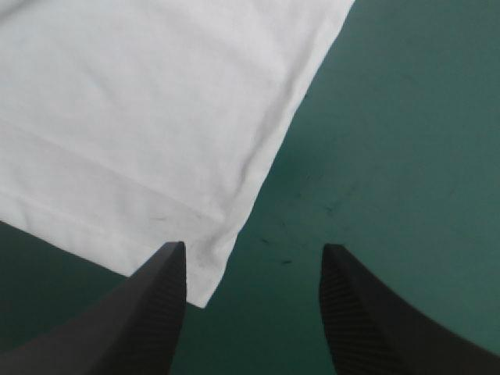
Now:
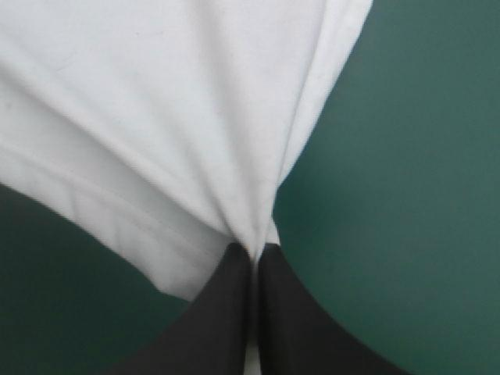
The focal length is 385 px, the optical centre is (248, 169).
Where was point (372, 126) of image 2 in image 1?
out of view
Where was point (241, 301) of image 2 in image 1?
on the gripper
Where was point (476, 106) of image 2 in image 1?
out of view
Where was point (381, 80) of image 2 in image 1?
out of view
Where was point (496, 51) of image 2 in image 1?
out of view
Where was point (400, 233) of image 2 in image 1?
out of view
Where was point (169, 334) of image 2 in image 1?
on the gripper
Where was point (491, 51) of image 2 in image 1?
out of view
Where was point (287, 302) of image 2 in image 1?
on the gripper
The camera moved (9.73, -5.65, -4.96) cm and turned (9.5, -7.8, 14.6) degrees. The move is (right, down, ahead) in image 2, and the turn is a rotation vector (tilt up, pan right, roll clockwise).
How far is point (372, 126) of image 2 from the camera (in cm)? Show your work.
Match in image 1: out of view, so can't triangulate
Estimated depth ≈ 24.2 cm
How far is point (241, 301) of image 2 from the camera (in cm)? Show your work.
Match in image 1: it moves with the camera, so can't triangulate
Estimated depth ≈ 8.4 cm
